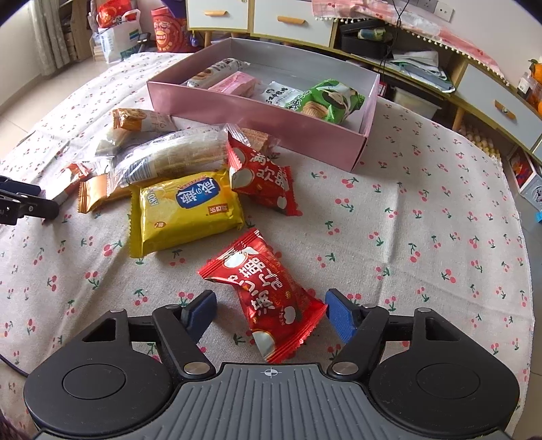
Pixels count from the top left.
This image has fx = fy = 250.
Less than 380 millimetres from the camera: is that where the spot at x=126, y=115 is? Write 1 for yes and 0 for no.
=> 1
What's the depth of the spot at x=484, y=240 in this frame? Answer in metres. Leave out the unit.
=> 0.202
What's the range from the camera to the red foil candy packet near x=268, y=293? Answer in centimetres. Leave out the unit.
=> 13.3
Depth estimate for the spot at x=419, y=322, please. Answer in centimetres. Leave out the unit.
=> 7.4
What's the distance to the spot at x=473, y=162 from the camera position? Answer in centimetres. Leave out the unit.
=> 27.0
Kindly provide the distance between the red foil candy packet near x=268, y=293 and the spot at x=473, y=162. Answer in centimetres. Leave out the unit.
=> 35.1
